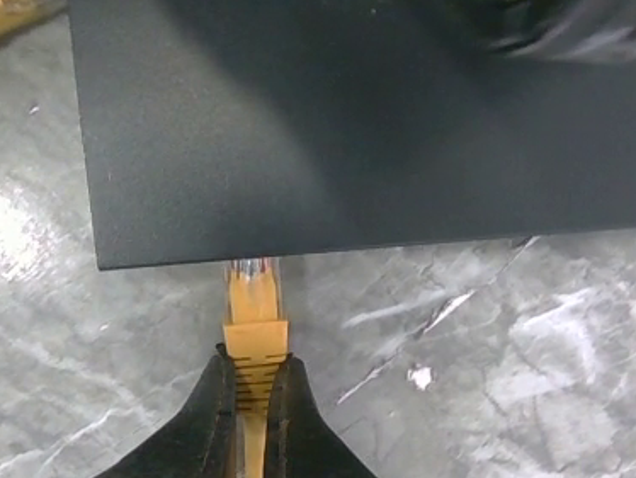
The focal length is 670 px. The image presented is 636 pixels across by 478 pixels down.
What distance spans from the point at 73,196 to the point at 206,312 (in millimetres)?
38

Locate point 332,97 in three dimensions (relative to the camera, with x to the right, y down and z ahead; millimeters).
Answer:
(2, -26, 125)

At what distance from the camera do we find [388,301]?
0.15 meters

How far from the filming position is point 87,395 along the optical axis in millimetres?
146

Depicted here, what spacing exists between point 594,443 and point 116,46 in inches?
5.62

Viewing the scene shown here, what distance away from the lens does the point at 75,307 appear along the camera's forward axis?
0.14 metres

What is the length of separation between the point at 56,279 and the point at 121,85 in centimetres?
4.7

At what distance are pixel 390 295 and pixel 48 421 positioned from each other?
0.272ft

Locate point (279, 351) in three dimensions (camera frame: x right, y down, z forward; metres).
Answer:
(-0.008, 0.023, 0.136)

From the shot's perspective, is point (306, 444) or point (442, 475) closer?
point (306, 444)

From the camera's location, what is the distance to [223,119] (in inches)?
4.87

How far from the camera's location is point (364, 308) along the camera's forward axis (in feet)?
0.50

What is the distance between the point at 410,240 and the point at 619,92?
47 mm

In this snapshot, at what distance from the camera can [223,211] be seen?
0.12m

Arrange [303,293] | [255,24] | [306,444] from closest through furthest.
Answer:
[306,444] < [255,24] < [303,293]

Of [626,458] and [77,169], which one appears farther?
[626,458]

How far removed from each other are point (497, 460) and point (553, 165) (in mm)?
75

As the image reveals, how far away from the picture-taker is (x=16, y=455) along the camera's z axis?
14.5 cm

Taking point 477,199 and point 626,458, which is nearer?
point 477,199

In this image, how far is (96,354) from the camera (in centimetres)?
14.6

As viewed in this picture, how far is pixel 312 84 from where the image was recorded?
12.4cm

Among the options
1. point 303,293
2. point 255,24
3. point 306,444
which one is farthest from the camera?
point 303,293

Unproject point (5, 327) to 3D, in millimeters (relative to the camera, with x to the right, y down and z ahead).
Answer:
(-69, 19, 142)
